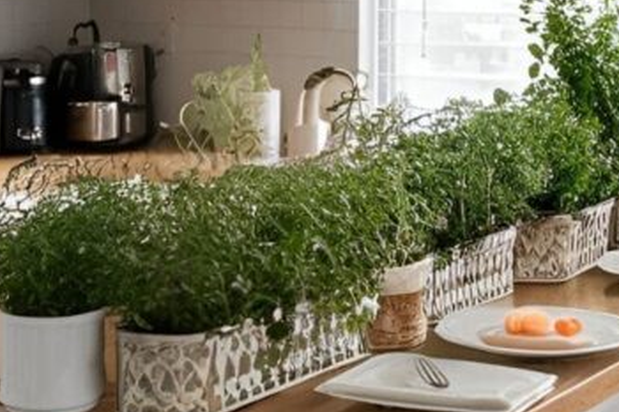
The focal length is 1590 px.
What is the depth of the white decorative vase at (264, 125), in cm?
415.2
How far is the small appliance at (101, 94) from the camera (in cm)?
435.5
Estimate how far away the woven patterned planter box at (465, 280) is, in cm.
229.7
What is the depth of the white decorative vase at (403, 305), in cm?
208.0
